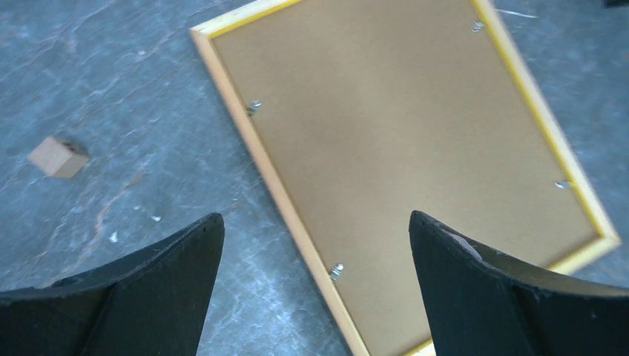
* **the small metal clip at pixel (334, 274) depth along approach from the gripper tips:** 6.0 centimeters.
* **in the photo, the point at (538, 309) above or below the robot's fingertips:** Below.
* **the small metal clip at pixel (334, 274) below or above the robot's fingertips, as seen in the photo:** Below.
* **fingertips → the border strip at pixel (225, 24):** 29.5 centimeters.
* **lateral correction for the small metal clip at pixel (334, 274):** Right.
